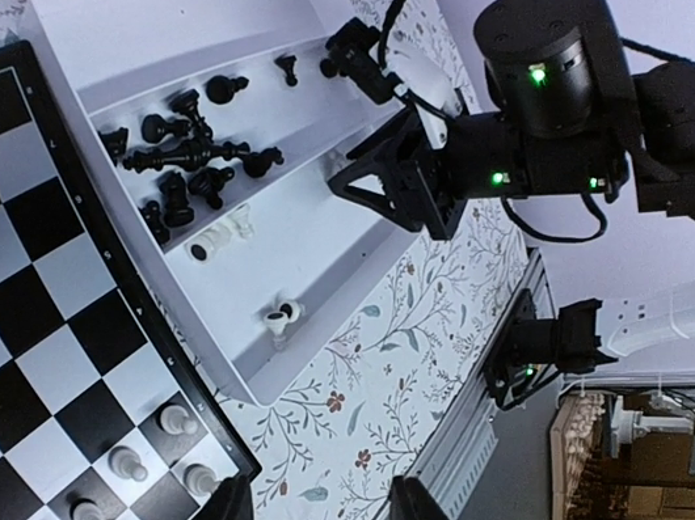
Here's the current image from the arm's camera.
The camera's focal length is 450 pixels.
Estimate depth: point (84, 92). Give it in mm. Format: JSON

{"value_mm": 206}

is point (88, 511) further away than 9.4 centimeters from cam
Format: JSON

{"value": true}

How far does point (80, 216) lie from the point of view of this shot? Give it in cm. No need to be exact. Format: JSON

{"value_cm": 19}

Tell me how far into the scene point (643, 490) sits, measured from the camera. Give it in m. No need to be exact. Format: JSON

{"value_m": 3.58}

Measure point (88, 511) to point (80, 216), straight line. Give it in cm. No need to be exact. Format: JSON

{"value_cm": 14}

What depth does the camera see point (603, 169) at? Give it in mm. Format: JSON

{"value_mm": 218}

